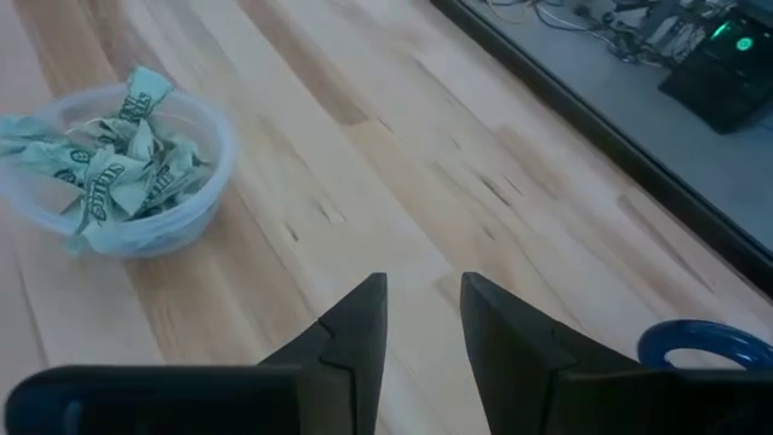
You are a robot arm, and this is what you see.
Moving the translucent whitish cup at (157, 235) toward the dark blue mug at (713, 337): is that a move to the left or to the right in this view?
Right.
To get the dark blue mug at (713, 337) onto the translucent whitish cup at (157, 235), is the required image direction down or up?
Up.
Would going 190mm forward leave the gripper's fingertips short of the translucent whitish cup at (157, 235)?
No.
